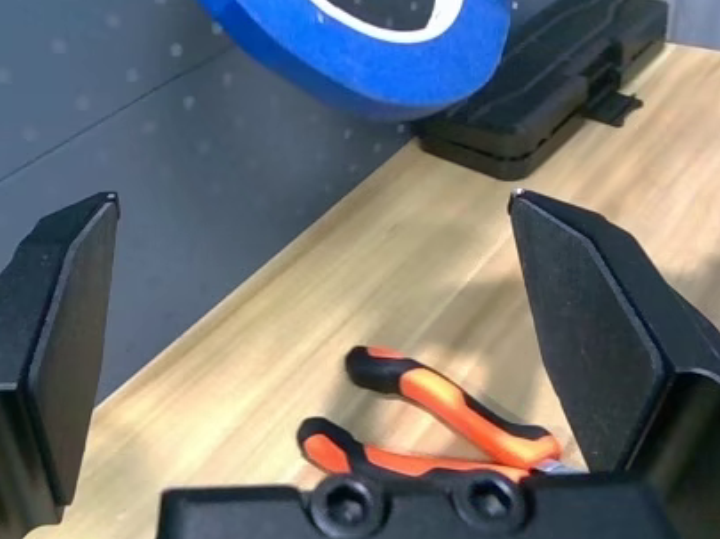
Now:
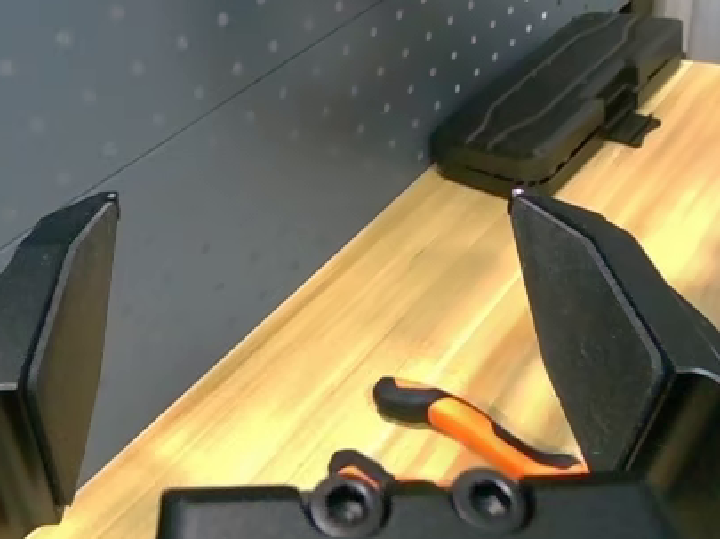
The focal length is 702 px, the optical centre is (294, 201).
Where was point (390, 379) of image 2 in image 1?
[363, 349]
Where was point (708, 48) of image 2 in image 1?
[692, 32]
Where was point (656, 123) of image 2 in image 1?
[638, 104]
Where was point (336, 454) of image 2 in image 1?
[305, 422]
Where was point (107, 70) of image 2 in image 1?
[80, 21]
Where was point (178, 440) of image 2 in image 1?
[146, 404]
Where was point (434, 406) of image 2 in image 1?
[406, 376]
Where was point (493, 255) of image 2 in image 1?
[471, 229]
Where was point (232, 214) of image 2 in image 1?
[207, 178]
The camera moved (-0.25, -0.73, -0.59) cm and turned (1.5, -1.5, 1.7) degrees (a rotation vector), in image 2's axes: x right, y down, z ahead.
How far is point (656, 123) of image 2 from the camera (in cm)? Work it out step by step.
In image 1: (638, 104)
Lens distortion: small
Without the rotation = (638, 104) rotated by (-1.5, 1.5, -1.7) degrees = (657, 111)
Shift in y = 111 - 123 = -12 px
Pixels from centre = 111 - 201 = -90 px
Depth = (focal length * move down - pixels from centre * move ahead) / shift = (702 * (-0.73) - (-90) * (-0.59)) / (-12) = (-512.46 - 53.1) / (-12) = -565.56 / (-12) = 47.1 cm
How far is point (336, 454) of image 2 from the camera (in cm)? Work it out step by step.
In image 1: (305, 422)
Lens distortion: small
Without the rotation = (305, 422) rotated by (-1.5, 1.5, -1.7) degrees = (330, 442)
Shift in y = 442 - 454 = -12 px
Pixels from centre = 442 - 201 = 241 px
Depth = (focal length * move down - pixels from centre * move ahead) / shift = (702 * (-0.73) - 241 * (-0.59)) / (-12) = (-512.46 - (-142.19)) / (-12) = -370.27 / (-12) = 30.9 cm
